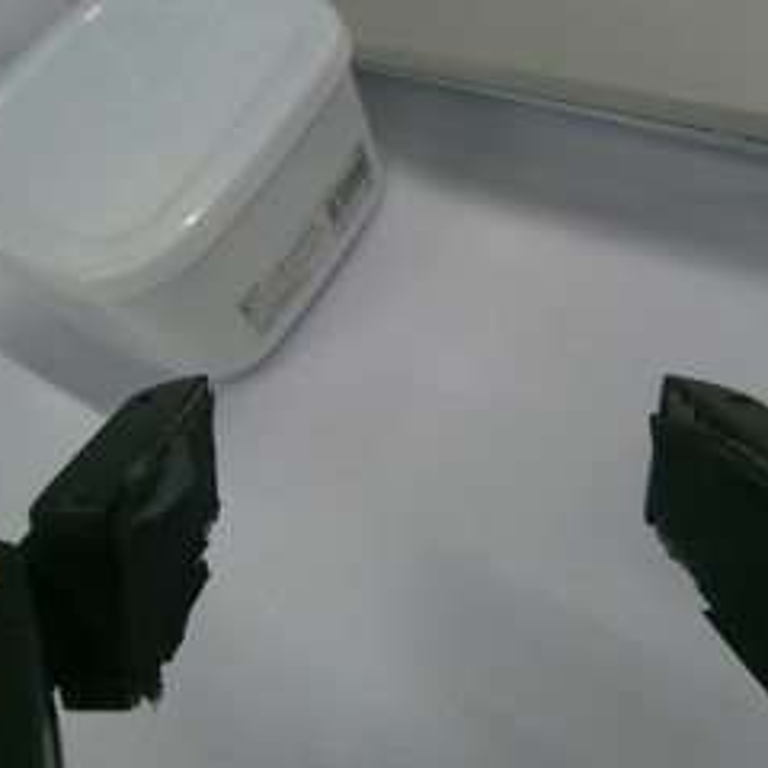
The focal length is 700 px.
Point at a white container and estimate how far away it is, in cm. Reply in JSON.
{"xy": [174, 168], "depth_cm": 19.0}
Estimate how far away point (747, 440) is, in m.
0.081
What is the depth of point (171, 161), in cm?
19.3
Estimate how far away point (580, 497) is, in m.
0.175
